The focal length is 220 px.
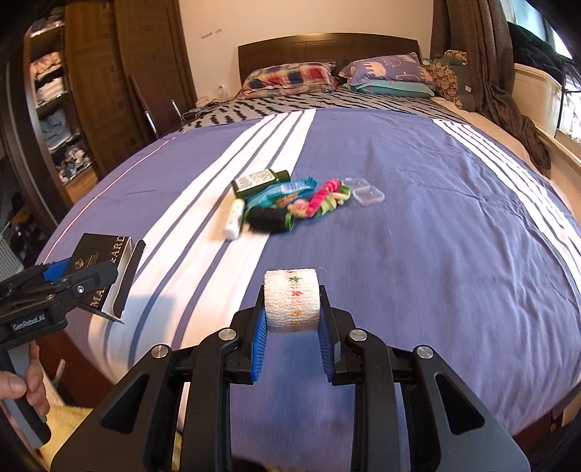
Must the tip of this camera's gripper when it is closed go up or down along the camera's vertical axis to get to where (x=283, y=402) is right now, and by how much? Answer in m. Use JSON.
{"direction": "down", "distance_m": 0.073}

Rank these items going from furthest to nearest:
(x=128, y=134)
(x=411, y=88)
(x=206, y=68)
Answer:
(x=206, y=68), (x=128, y=134), (x=411, y=88)

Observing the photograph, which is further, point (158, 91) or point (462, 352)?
point (158, 91)

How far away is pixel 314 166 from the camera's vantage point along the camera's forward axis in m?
0.356

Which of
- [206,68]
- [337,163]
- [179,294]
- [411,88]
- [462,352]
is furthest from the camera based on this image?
[206,68]

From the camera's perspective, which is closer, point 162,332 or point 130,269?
point 130,269

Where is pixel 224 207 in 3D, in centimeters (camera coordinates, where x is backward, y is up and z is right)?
(-30.3, 4.5, -9.1)

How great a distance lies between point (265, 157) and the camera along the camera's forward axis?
0.418 m

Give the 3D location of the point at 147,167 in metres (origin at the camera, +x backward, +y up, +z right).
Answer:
(-0.538, 0.210, -0.418)

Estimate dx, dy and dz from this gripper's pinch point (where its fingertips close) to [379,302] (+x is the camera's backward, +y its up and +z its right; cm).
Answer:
(-3.2, -1.3, 6.9)

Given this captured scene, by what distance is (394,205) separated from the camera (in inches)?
9.76

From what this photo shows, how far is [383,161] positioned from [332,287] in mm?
276

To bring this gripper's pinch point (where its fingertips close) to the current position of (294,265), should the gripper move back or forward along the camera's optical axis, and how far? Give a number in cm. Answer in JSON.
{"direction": "forward", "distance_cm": 7.4}

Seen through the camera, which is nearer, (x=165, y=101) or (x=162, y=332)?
(x=162, y=332)

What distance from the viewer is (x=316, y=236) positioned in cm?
23.0

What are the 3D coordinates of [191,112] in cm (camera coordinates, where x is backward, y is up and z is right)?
(-152.7, 106.7, -82.6)

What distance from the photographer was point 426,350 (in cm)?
6.0

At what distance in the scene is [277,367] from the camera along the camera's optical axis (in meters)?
0.138

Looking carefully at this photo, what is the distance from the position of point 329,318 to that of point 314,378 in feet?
0.249

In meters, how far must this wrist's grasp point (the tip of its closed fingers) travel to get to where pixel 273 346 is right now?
0.048

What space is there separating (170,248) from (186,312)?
10.8 centimetres

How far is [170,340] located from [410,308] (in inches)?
7.87

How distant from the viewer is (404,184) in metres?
0.285

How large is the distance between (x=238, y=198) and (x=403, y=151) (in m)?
0.334

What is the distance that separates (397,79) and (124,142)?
1866 millimetres

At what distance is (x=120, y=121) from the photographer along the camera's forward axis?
1.049 meters

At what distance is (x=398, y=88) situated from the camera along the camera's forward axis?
1028 mm
